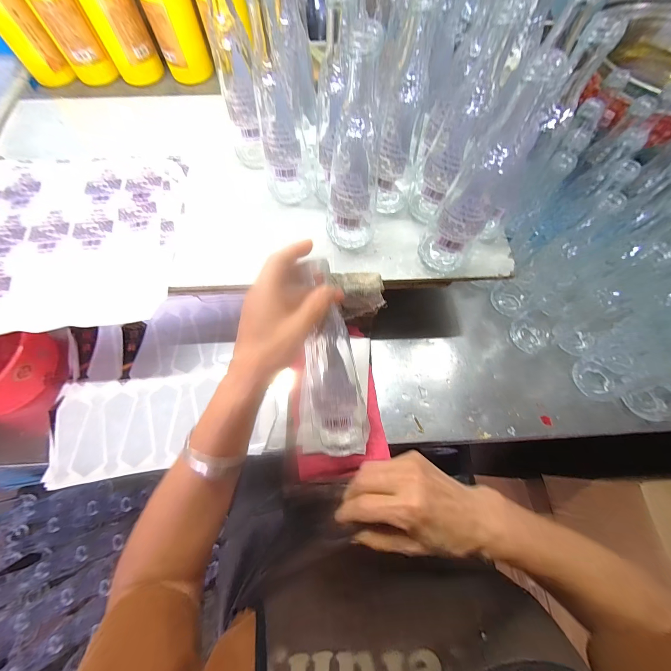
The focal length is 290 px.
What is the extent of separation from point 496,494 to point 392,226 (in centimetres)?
34.5

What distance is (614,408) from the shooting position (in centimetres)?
43.9

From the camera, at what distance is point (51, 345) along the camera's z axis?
17.00 inches

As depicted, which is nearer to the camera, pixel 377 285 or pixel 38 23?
pixel 377 285

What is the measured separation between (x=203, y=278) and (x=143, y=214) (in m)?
0.143

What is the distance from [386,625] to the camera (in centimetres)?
21.5

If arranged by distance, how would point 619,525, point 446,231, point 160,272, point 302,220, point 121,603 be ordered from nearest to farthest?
point 121,603, point 446,231, point 160,272, point 302,220, point 619,525

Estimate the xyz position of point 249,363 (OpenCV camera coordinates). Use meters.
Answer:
(-0.067, 0.022, 0.225)

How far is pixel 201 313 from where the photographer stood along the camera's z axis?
18.79 inches

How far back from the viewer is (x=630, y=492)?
45.7cm

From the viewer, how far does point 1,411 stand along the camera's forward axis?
406 millimetres

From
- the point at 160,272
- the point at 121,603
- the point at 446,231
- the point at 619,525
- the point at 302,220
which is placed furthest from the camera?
the point at 619,525

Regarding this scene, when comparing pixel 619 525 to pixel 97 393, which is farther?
pixel 619 525

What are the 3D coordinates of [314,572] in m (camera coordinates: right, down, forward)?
(-0.020, 0.223, 0.269)

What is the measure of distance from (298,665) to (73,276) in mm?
471

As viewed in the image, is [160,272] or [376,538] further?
[160,272]

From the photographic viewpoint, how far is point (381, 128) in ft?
1.049

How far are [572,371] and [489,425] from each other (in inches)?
6.69

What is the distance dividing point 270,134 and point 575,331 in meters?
0.542

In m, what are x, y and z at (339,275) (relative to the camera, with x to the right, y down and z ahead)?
(0.004, -0.073, 0.348)

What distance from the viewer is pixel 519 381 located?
45.1 cm

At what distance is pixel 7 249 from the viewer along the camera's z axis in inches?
15.44

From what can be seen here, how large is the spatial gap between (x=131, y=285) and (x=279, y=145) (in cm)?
25.9
